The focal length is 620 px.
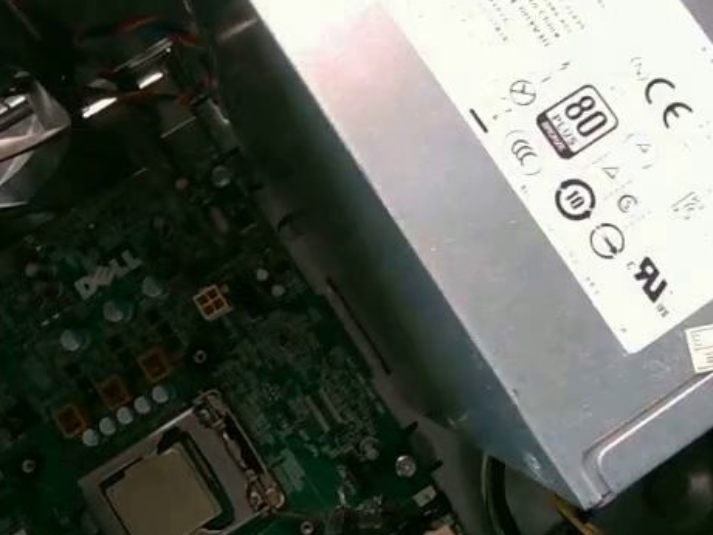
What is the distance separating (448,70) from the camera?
0.104 m

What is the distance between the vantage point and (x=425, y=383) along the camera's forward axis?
0.173 meters

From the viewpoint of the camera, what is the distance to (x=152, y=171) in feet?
0.788

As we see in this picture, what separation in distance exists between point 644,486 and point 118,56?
25.5 centimetres

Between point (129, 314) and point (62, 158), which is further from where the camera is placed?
point (129, 314)

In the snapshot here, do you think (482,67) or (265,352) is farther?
(265,352)

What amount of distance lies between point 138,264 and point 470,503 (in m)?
0.160

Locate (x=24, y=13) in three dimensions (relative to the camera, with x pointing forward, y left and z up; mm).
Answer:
(143, 80, 62)

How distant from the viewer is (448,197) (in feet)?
0.332

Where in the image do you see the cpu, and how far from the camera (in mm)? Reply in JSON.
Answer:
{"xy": [168, 500], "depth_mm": 220}

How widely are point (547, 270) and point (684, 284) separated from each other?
0.023 m

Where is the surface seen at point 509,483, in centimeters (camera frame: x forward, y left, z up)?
(24.7, -6.1, -8.6)

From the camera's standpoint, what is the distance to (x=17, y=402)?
0.224 metres

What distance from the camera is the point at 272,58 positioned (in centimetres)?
11.3

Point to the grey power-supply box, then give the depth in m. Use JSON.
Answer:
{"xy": [490, 177], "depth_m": 0.102}

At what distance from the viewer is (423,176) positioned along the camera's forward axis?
0.333 feet

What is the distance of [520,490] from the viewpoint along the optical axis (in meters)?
0.247

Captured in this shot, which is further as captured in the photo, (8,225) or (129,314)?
(129,314)
